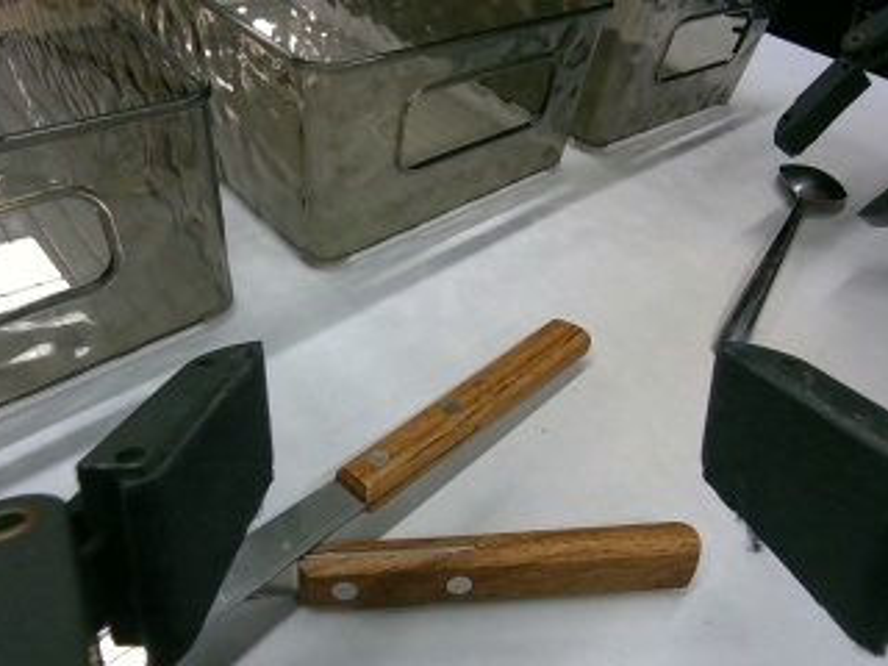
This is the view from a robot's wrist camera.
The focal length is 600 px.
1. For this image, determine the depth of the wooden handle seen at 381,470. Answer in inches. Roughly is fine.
6 in, roughly.
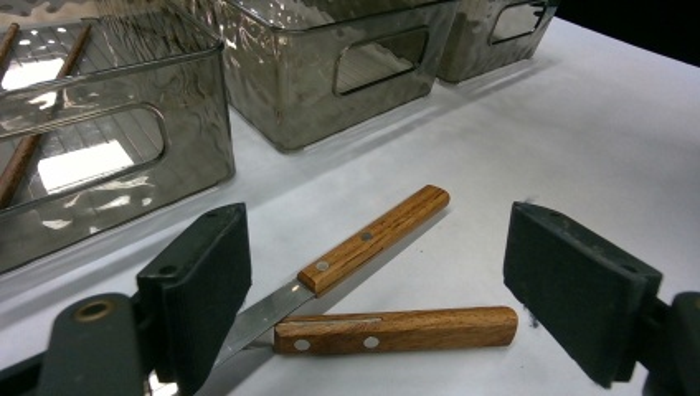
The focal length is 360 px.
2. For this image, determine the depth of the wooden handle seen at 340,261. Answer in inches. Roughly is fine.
6 in, roughly.
